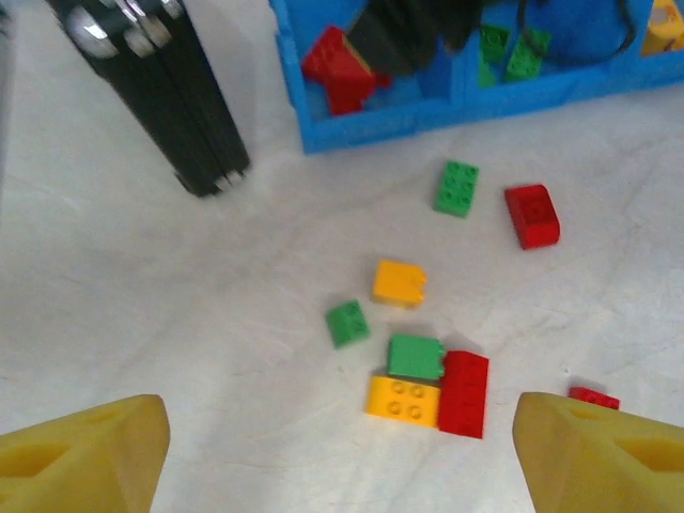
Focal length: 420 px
If this image had been mistakenly mirrored left-to-right, on which side of the green block located at [414, 357] would the red lego located at [530, 207] appear, right or left?
=> Left
Which way, left or right in the image, would the green block located at [414, 357] be shoved if the red lego located at [530, 207] were pushed straight into it?
=> Left
